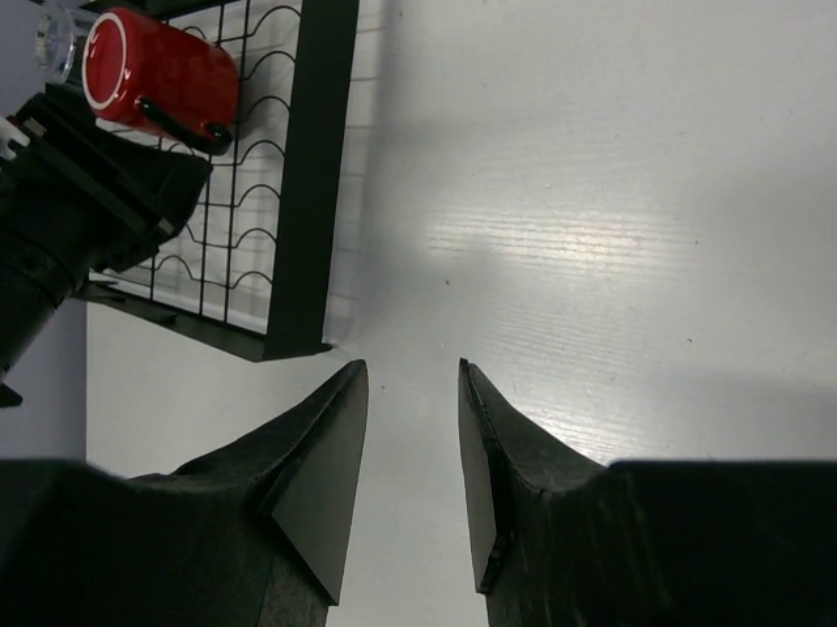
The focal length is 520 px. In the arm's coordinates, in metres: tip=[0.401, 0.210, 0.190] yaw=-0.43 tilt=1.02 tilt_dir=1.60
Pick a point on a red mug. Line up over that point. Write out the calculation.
Red mug: at (154, 79)
Going straight down, the gripper lands at: (599, 342)
Offset right in the image ≈ -0.293 m
Offset up in the image ≈ 0.188 m
Image right, in the arm's axes = (cos(yaw), sin(yaw)) = (cos(-0.43), sin(-0.43)) = (0.909, -0.417)
Image up, in the arm's axes = (-sin(yaw), cos(yaw)) = (0.417, 0.909)
Move = offset right × image right + offset up × image up = -0.293 × (0.909, -0.417) + 0.188 × (0.417, 0.909) = (-0.188, 0.293) m
Target = tip + move = (0.401, 0.210) + (-0.188, 0.293) = (0.213, 0.503) m
Distance to move = √((-0.188)² + 0.293²) = 0.348 m
Already lined up (within 0.02 m)? 0.348 ≥ 0.02, so no
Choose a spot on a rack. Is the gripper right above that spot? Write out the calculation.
Rack: at (239, 284)
Going straight down, the gripper lands at: (599, 342)
Offset right in the image ≈ -0.307 m
Offset up in the image ≈ 0.040 m
Image right, in the arm's axes = (cos(yaw), sin(yaw)) = (cos(-0.43), sin(-0.43)) = (0.909, -0.417)
Image up, in the arm's axes = (-sin(yaw), cos(yaw)) = (0.417, 0.909)
Move = offset right × image right + offset up × image up = -0.307 × (0.909, -0.417) + 0.040 × (0.417, 0.909) = (-0.262, 0.164) m
Target = tip + move = (0.401, 0.210) + (-0.262, 0.164) = (0.139, 0.374) m
Distance to move = √((-0.262)² + 0.164²) = 0.309 m
Lined up (within 0.02 m)? 0.309 ≥ 0.02, so no
